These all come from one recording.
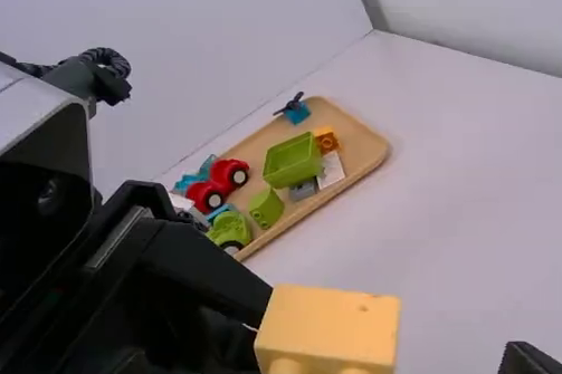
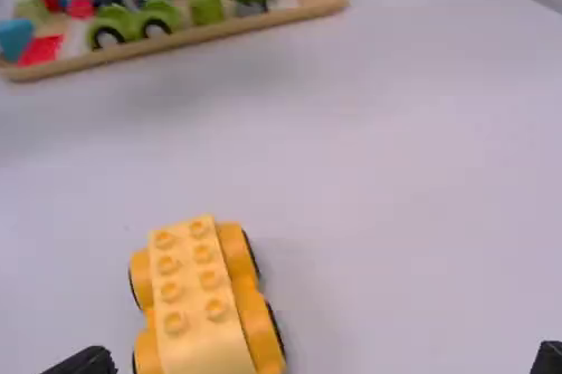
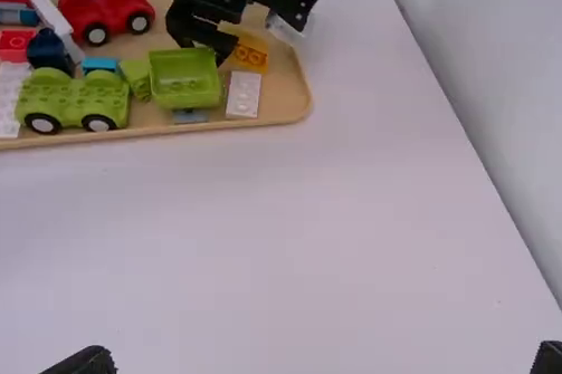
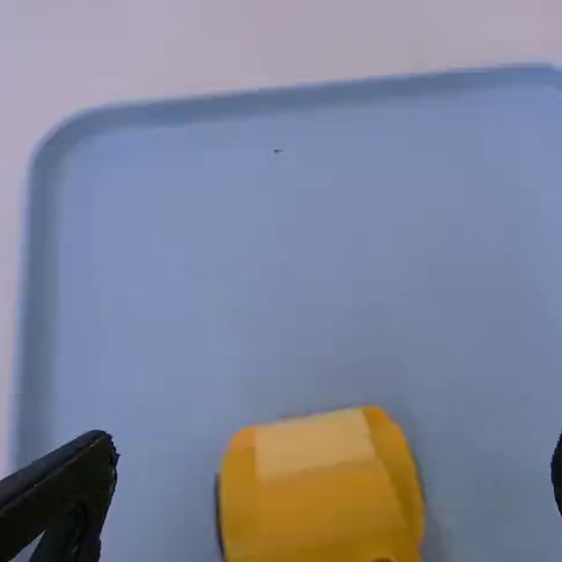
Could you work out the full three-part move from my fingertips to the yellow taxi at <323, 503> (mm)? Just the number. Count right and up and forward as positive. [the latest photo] (-4, -37, 18)
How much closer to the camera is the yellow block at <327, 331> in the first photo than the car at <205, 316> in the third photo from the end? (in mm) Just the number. 74
